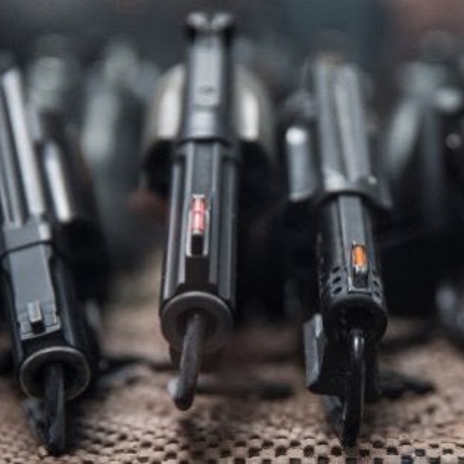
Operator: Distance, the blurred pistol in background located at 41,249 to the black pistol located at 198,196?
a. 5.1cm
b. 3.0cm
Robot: a.
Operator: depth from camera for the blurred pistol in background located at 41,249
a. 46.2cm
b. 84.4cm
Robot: a.
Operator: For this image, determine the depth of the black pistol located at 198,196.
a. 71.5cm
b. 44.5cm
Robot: b.
